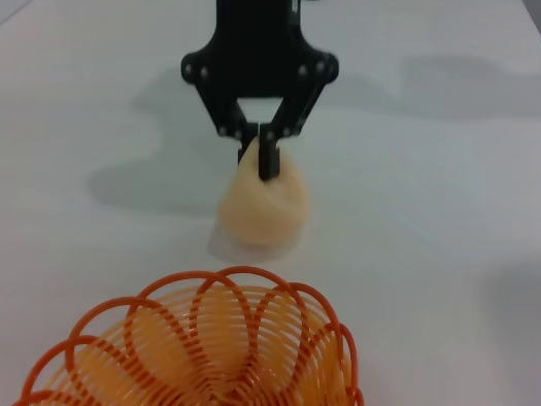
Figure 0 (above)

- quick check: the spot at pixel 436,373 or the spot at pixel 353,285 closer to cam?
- the spot at pixel 436,373
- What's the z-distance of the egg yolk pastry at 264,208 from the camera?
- 0.370m
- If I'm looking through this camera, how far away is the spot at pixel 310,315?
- 0.293m
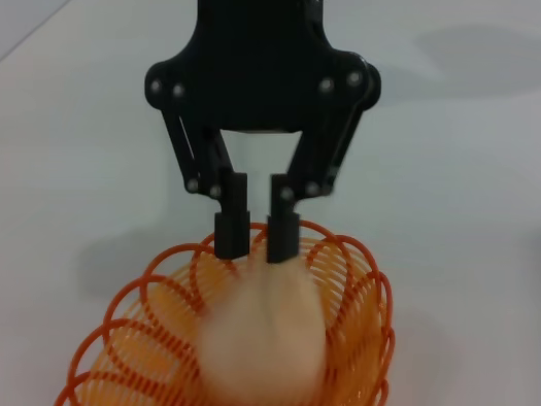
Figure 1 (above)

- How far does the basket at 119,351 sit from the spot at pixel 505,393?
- 0.181m
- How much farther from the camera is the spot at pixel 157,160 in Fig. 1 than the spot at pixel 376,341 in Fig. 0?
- 0.150m
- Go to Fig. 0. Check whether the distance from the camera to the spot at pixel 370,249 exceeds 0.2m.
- yes
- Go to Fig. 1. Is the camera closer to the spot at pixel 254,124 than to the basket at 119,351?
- yes
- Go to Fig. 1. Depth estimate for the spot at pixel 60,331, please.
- 0.355m
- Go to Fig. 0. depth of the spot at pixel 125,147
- 0.488m
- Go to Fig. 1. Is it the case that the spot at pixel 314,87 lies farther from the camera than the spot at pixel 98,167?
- no
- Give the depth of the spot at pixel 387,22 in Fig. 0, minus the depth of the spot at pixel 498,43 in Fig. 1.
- 0.115m
